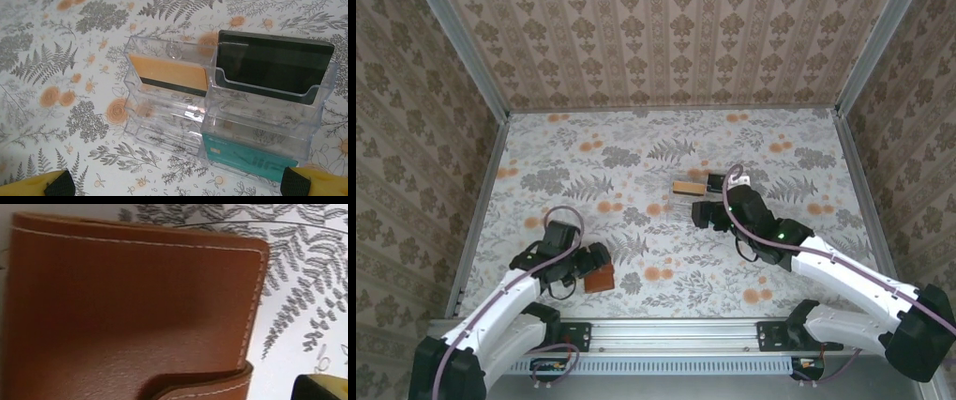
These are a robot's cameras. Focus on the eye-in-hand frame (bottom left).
The approach depth from the fingertips to the card holder at pixel (126, 340) is about 0.8 centimeters.
Seen from the wrist camera, the card holder at pixel (126, 340) sits off the gripper axis vertically, at 1.0 centimeters up.
